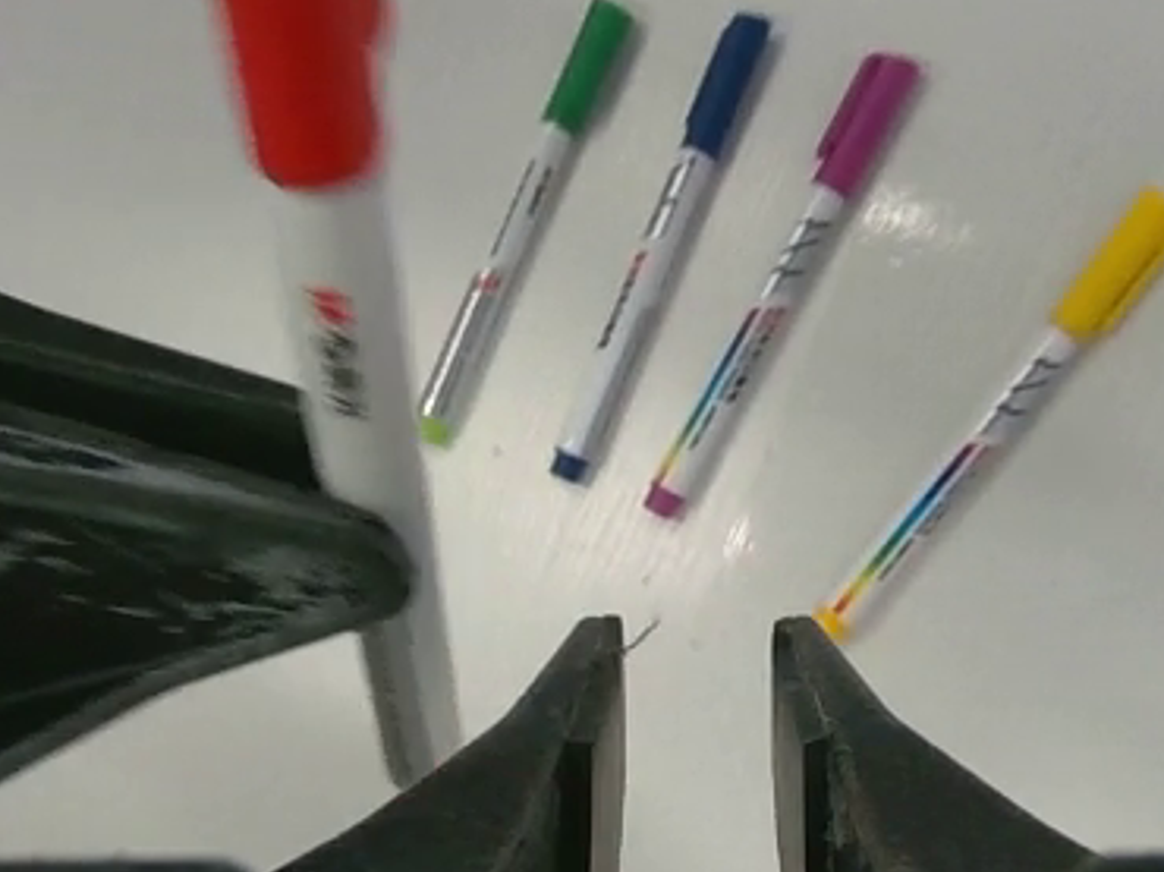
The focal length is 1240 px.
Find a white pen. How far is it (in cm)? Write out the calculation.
Location: (731, 70)
Opposite edges: (567, 477), (753, 15)
Span in the image = √((753 - 567)² + (477 - 15)²) = 498 px
Physical span ≈ 13.9 cm
Distance from the camera = focal length · physical span / span in the image = 1240 · 13.9 / 498 = 34.6 cm
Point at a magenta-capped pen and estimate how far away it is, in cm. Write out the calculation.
Location: (857, 133)
Opposite edges: (666, 515), (896, 56)
Span in the image = √((896 - 666)² + (515 - 56)²) = 513 px
Physical span ≈ 13.8 cm
Distance from the camera = focal length · physical span / span in the image = 1240 · 13.8 / 513 = 33.4 cm
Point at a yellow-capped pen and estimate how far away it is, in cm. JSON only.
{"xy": [1143, 240], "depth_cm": 30.7}
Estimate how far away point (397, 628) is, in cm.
13.3
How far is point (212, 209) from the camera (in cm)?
40.6
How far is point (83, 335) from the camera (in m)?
0.12
